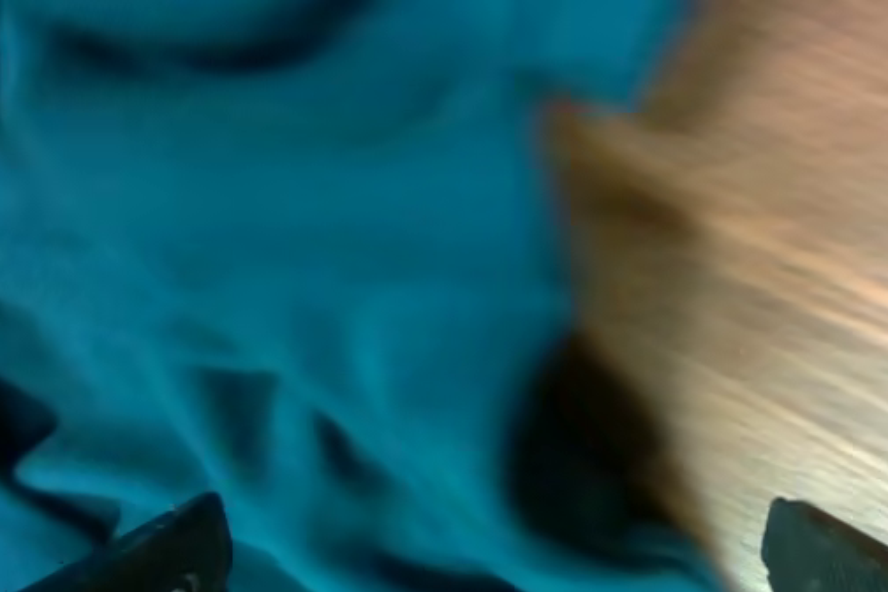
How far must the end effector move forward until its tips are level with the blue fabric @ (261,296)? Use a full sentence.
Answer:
Projected onto the approach axis, the distance from the fingertips to the blue fabric comes to 62 millimetres.
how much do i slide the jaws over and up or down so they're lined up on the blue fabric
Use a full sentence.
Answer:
Relative to where the gripper currently aims, the blue fabric lies 63 millimetres to the left and 15 millimetres up.
